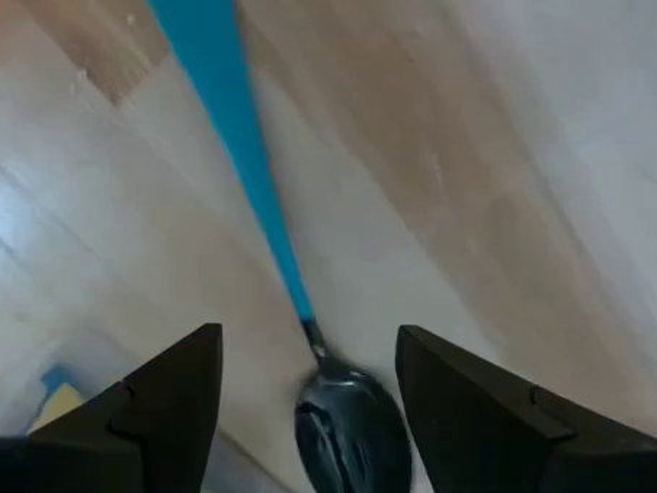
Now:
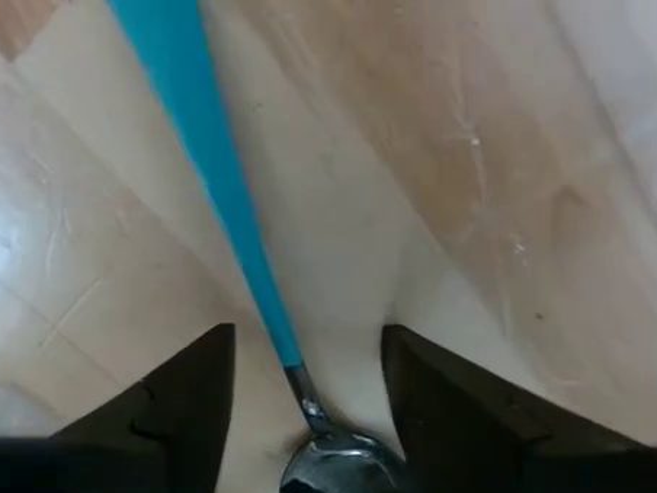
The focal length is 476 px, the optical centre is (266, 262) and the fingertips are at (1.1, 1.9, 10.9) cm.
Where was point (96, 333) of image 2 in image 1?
[162, 294]
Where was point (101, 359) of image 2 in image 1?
[163, 313]
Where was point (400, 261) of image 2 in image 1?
[386, 247]
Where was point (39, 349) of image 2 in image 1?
[119, 305]
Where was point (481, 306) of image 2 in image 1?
[444, 280]
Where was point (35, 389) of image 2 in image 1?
[112, 333]
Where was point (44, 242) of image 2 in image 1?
[128, 229]
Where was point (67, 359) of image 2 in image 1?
[139, 312]
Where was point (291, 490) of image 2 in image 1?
[304, 408]
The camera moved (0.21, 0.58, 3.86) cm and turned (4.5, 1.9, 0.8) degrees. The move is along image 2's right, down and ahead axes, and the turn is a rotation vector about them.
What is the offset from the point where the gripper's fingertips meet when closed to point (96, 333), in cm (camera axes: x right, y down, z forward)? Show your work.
Same point in image 1: (162, 294)
Lens distortion: small
Without the rotation = (162, 294) rotated by (-4.5, -1.9, -0.8) degrees = (145, 334)
Disparity in x = 145 - 96 = 49 px
Pixels from centre = 145 - 266 = -121 px
Depth = (focal length · move right - pixels from centre · move ahead) / disparity = (476 · 0.21 - (-121) · 3.86) / 49 = (99.96 - (-467.06)) / 49 = 567.02 / 49 = 11.6 cm
Right of the camera = (x - centre x) · depth / focal length = (96 - 266) · 11.6 / 476 = -4.1 cm
Down from the camera = (y - centre y) · depth / focal length = (333 - 262) · 11.6 / 476 = 1.7 cm
Offset = (right, down, depth) - fingertips = (-4.1, 1.7, 11.6) - (1.1, 1.9, 10.9) = (-5.2, -0.2, 0.7) cm
Between the fingers? no
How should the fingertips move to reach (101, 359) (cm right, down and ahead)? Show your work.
Same point in image 1: (163, 313)
Lens distortion: small
Without the rotation = (163, 313) rotated by (-4.5, -1.9, -0.8) degrees = (146, 353)
Disparity in x = 146 - 101 = 45 px
Pixels from centre = 146 - 266 = -120 px
Depth = (focal length · move right - pixels from centre · move ahead) / disparity = (476 · 0.21 - (-120) · 3.86) / 45 = (99.96 - (-463.2)) / 45 = 563.16 / 45 = 12.5 cm
Right of the camera = (x - centre x) · depth / focal length = (101 - 266) · 12.5 / 476 = -4.3 cm
Down from the camera = (y - centre y) · depth / focal length = (359 - 262) · 12.5 / 476 = 2.5 cm
Offset = (right, down, depth) - fingertips = (-4.3, 2.5, 12.5) - (1.1, 1.9, 10.9) = (-5.4, 0.6, 1.6) cm
Between the fingers? no
